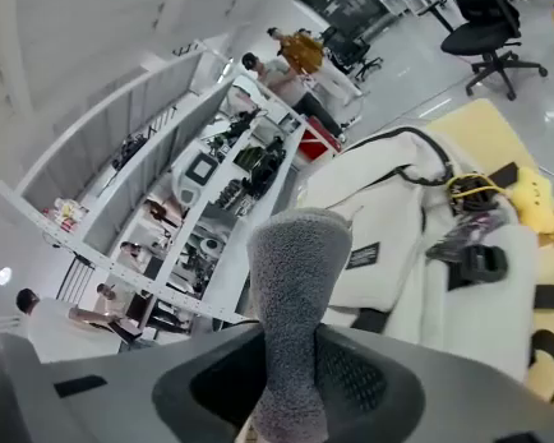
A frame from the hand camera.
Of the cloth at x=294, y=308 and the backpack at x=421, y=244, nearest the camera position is the cloth.
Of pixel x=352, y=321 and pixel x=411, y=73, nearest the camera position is pixel x=352, y=321.
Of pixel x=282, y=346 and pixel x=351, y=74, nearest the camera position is pixel x=282, y=346.
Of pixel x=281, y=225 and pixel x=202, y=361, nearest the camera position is pixel x=202, y=361.
